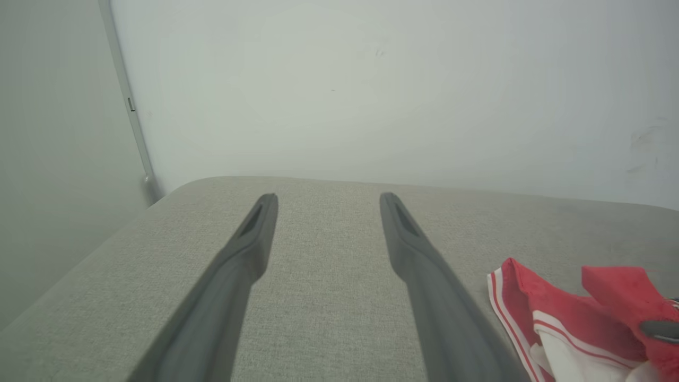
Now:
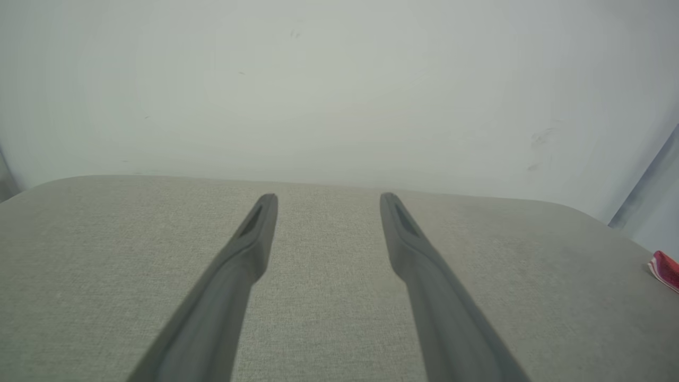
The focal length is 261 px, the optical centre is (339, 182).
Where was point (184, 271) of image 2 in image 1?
[316, 243]
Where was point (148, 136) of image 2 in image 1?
[259, 145]
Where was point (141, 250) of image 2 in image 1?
[282, 227]
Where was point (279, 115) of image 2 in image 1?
[366, 125]
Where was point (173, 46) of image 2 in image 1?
[283, 72]
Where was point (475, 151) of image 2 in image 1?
[563, 153]
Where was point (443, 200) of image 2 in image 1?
[530, 200]
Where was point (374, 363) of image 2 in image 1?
hidden
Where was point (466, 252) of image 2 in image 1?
[558, 246]
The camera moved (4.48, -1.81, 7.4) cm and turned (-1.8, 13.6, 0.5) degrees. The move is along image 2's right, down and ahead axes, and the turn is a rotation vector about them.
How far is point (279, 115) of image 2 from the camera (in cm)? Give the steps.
Match in image 1: (366, 125)
Lens distortion: small
Corrected for the turn = (366, 125) rotated by (1.8, -13.6, -0.5) degrees = (303, 116)
Disparity in x = 303 - 279 = 24 px
Pixels from centre = 303 - 339 = -36 px
Depth = (focal length * move right - pixels from centre * move ahead) / disparity = (261 * 4.48 - (-36) * 7.4) / 24 = (1169.28 - (-266.4)) / 24 = 1435.68 / 24 = 59.8 cm
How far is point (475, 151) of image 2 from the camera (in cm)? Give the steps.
Match in image 1: (563, 153)
Lens distortion: too large to triangulate
Estimated depth ~ 72.7 cm
